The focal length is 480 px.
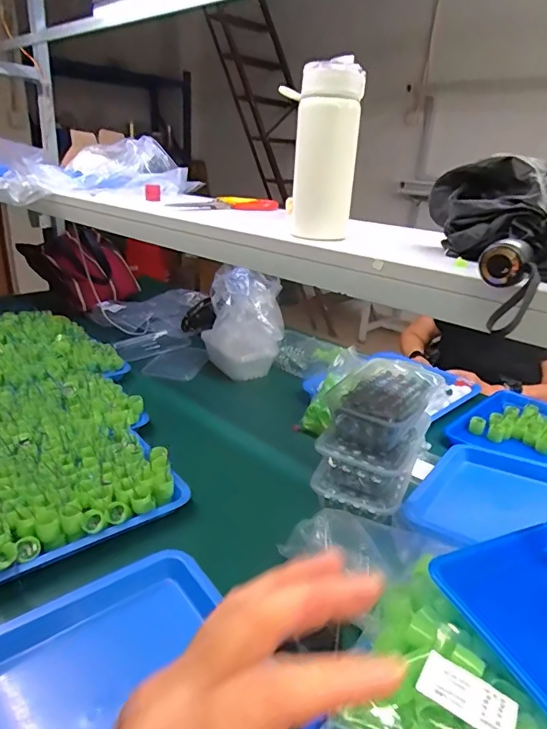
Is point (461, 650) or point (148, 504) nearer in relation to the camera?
point (461, 650)

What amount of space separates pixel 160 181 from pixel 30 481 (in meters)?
0.674

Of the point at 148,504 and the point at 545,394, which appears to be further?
the point at 545,394

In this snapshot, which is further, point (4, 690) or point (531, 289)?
point (4, 690)

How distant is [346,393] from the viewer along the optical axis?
792mm

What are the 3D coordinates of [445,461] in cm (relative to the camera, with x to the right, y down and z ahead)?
(31.4, 17.7, 87.3)

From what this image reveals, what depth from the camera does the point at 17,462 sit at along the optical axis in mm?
741

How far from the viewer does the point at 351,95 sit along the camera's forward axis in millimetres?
550

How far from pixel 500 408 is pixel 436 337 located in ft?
1.886

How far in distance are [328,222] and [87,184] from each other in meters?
0.605

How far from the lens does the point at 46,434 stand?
2.661 ft

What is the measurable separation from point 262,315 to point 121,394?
39.6cm

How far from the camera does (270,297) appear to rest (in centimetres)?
126.3

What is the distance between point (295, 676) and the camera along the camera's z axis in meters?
0.145

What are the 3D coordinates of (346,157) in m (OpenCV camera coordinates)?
(0.089, -0.250, 0.577)

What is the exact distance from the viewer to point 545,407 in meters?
1.093

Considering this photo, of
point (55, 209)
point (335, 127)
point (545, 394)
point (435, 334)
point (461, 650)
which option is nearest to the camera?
point (461, 650)

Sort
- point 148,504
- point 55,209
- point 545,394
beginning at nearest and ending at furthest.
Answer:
point 148,504 < point 55,209 < point 545,394

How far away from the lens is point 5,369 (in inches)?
42.57

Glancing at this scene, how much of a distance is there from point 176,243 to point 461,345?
120.7cm

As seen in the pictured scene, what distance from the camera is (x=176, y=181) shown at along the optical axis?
1054 millimetres

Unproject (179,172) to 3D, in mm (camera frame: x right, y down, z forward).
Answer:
(-204, -419, 1041)

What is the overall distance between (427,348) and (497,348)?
228 millimetres
